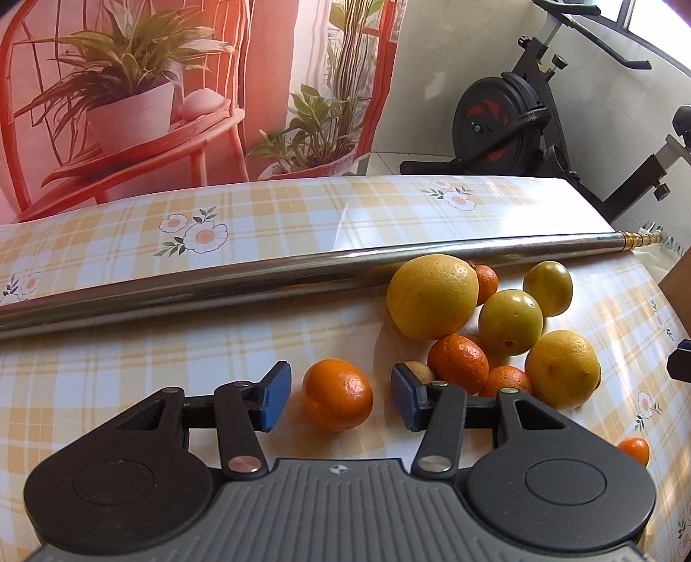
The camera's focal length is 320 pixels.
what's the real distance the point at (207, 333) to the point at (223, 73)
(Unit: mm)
About 462 millimetres
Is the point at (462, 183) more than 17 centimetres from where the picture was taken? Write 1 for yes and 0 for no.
1
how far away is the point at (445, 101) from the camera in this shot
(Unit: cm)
About 119.1 centimetres
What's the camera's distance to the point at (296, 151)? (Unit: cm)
About 69.8 centimetres
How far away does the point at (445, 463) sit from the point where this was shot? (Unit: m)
About 0.061 metres
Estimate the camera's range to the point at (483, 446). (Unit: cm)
About 16.8 centimetres
